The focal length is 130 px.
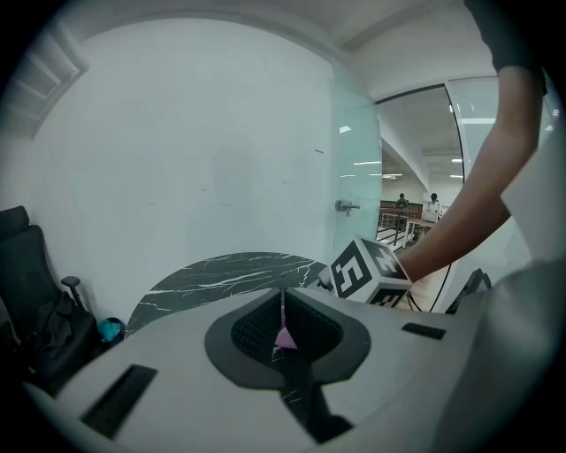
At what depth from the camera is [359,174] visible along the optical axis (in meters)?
1.112

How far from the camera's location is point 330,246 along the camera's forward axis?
110.4cm

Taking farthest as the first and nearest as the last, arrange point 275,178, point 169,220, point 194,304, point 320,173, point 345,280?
point 320,173
point 275,178
point 169,220
point 194,304
point 345,280

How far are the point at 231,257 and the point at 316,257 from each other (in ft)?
2.176

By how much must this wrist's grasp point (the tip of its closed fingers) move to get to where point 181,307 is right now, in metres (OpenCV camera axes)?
(-0.316, 0.200, 0.201)

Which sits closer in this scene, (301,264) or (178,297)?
(178,297)

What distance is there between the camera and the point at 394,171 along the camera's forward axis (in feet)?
11.018

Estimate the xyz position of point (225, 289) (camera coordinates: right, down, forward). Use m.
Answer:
(-0.205, 0.233, 0.427)

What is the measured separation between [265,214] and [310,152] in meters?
0.557

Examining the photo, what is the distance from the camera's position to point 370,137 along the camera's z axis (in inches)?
44.28

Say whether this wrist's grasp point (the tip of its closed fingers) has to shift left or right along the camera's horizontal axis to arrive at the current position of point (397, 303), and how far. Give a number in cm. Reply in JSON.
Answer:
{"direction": "right", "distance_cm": 11.8}

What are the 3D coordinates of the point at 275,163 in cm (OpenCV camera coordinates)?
(-4.5, -38.3, 78.8)

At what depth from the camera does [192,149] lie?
567mm

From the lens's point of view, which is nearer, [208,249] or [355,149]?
[208,249]

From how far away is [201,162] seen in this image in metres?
0.602

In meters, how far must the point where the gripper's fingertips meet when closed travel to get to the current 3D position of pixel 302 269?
0.521

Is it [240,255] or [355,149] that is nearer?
[240,255]

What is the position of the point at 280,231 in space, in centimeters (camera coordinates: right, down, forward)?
(-1.2, 4.4, 87.1)

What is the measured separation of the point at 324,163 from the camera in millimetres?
947

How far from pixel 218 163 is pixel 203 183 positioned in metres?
0.137

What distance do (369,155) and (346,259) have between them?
1.495 metres

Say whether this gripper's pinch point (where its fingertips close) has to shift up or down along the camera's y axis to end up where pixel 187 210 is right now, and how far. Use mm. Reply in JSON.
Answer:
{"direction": "up", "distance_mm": 129}

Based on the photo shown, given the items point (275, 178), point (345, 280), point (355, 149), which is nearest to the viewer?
point (345, 280)

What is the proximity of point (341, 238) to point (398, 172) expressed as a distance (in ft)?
14.232

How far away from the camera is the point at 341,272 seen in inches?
5.64

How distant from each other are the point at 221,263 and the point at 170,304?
316 mm

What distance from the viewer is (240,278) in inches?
19.92
